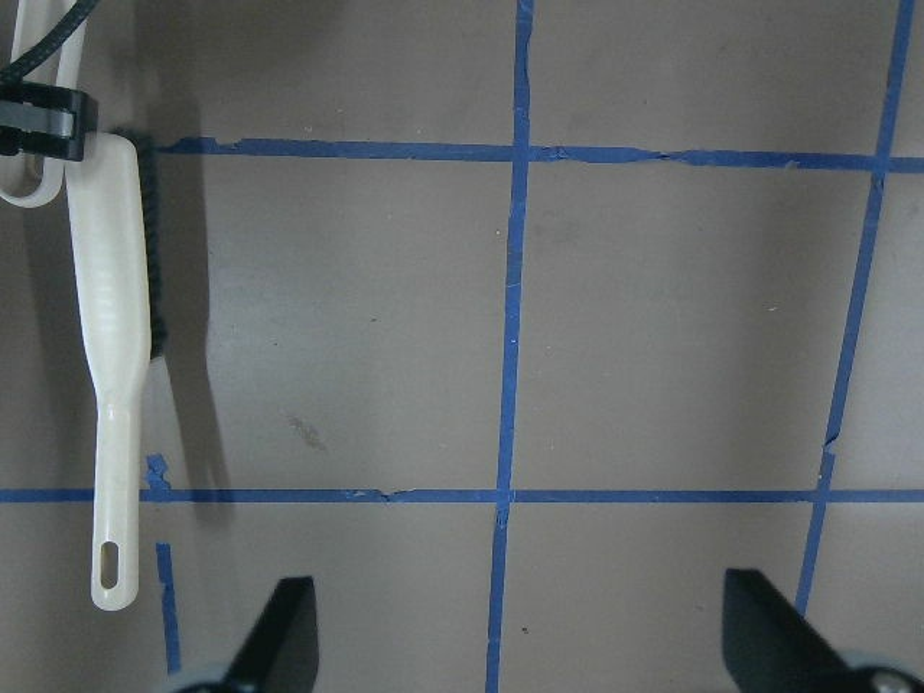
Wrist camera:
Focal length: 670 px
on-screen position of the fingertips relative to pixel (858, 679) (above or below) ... above
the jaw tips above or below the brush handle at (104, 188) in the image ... below
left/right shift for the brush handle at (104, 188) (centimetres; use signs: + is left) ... 21
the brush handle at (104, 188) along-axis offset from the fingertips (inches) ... 9
